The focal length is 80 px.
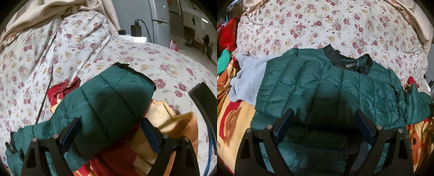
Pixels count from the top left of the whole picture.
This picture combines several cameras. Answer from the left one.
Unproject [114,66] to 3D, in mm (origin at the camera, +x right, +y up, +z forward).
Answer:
(10, 64, 173)

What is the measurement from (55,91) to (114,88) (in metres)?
0.208

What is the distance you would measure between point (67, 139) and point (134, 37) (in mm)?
462

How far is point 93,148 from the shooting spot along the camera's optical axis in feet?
0.327

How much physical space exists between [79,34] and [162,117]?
0.400 metres

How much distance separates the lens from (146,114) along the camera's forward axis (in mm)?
128

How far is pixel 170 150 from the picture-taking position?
0.044 metres

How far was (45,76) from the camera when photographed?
24.7cm

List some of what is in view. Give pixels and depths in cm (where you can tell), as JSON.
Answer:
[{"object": "black strip", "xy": [203, 103]}, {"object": "charger", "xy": [135, 30], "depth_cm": 30.7}]

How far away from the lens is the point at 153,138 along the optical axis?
0.227 ft

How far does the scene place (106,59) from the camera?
0.275 m

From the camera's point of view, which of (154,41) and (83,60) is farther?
(154,41)

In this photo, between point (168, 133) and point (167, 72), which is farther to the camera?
point (167, 72)

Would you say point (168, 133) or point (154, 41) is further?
point (154, 41)

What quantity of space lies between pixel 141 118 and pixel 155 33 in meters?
0.638

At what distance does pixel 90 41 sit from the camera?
307mm

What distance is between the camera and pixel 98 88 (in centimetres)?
14.6

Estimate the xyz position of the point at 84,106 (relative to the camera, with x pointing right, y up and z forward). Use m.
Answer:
(-0.042, -0.018, 0.136)
